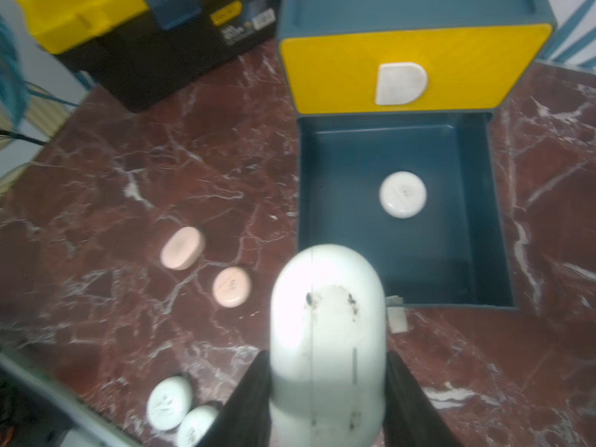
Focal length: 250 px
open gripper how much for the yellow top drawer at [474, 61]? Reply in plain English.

Close to 6.5 cm.

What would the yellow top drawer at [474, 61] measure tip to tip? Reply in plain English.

My estimate is 18.4 cm.

